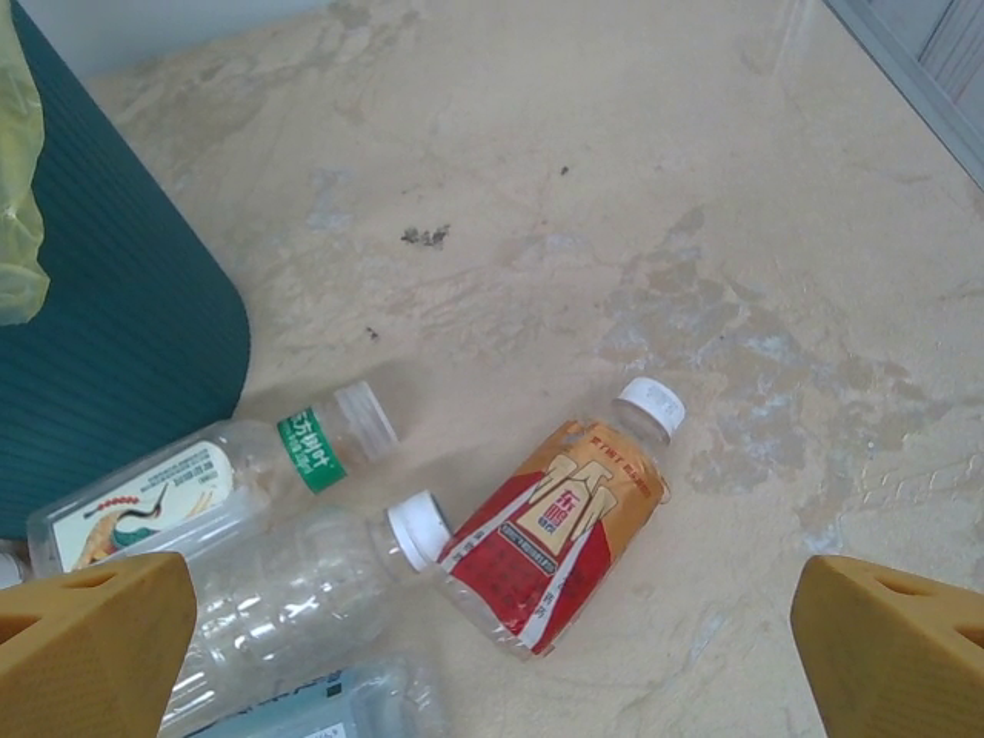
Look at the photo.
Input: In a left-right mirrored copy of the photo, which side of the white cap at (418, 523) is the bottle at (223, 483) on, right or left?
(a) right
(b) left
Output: (a) right
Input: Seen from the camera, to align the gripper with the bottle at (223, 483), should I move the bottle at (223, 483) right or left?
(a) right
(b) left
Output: (a) right
